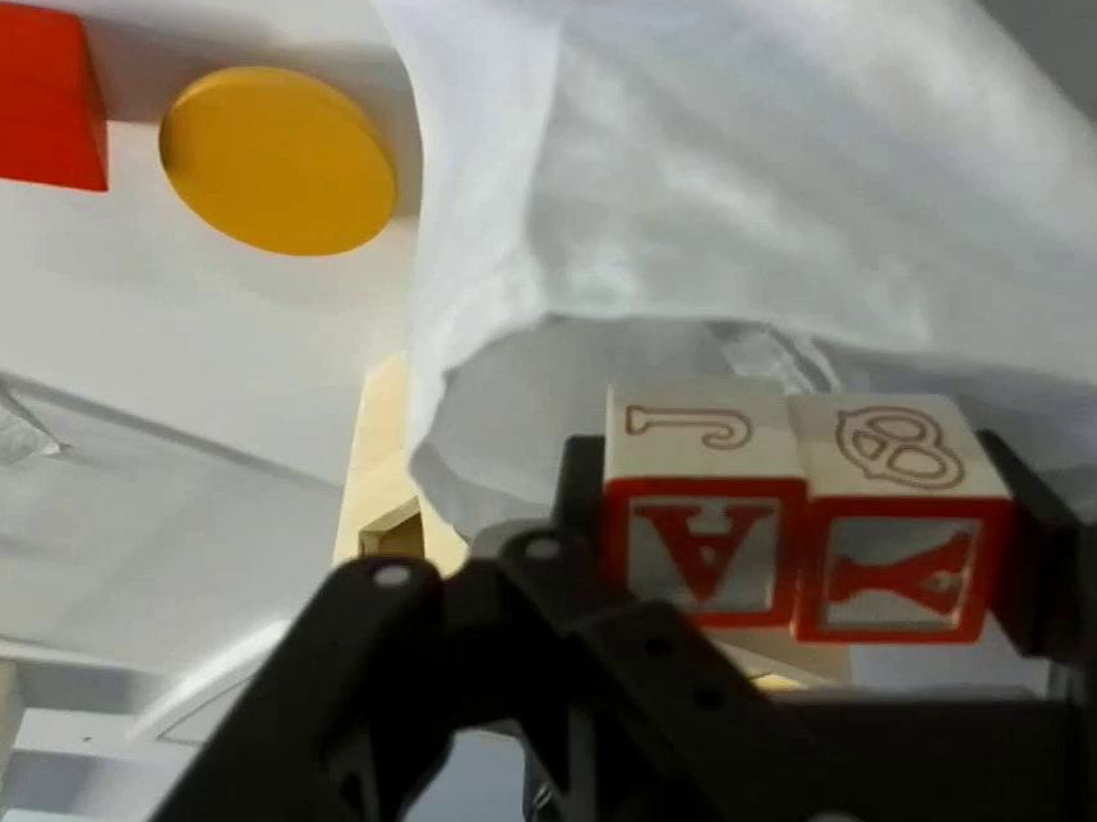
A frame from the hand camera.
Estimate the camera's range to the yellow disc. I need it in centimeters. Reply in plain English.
It's about 29.3 cm away.
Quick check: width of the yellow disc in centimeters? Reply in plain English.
It's about 6.8 cm across.
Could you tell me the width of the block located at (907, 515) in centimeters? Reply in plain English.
Just about 3.1 cm.
